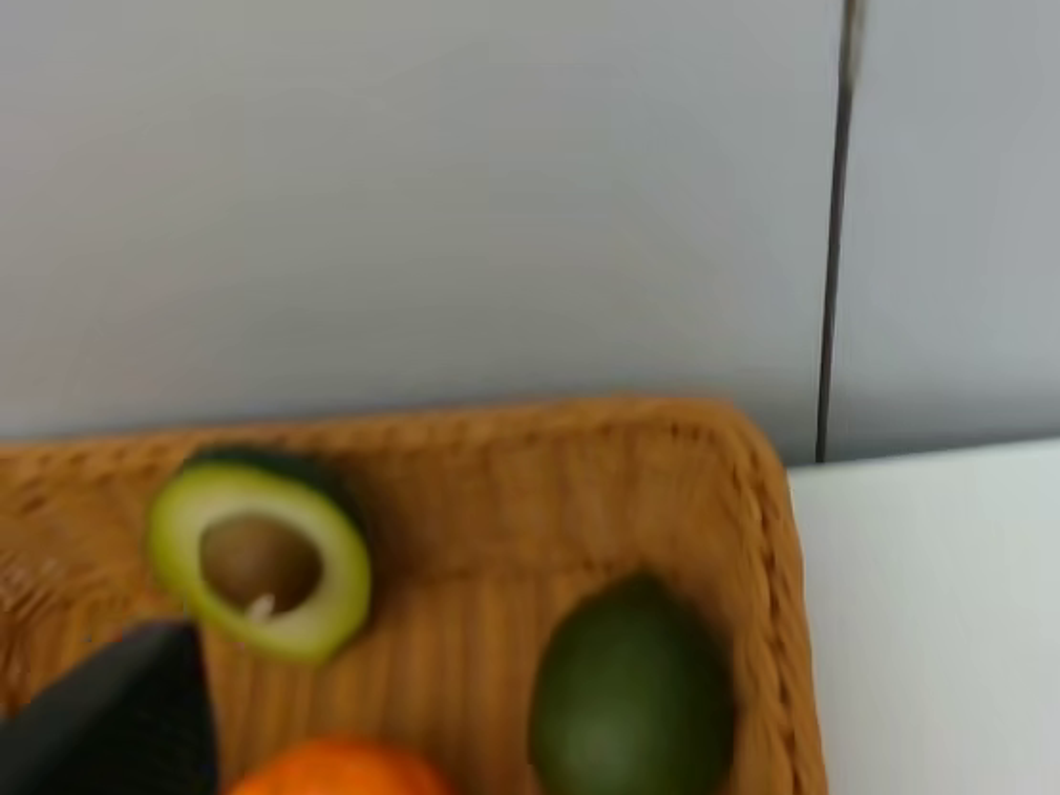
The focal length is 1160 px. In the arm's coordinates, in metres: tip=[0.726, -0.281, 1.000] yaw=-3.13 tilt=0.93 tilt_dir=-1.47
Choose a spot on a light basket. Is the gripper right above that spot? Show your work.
Light basket: pixel (573, 463)
Where the gripper would land: below the picture
Gap right in the picture ~ -0.036 m
Gap up in the picture ~ 0.133 m
Picture right, in the arm's axes = (cos(yaw), sin(yaw)) = (cos(-3.13), sin(-3.13)) = (-1.000, -0.012)
Picture up, in the arm's axes = (-sin(yaw), cos(yaw)) = (0.012, -1.000)
Move = gap right * picture right + gap up * picture up = -0.036 * (-1.000, -0.012) + 0.133 * (0.012, -1.000) = (0.038, -0.133) m
Target = tip + move = (0.726, -0.281) + (0.038, -0.133) = (0.764, -0.414) m
Length of the move = sqrt(0.038**2 + (-0.133)**2) = 0.138 m
Lined up (within 0.02 m)? 0.138 >= 0.02, so no
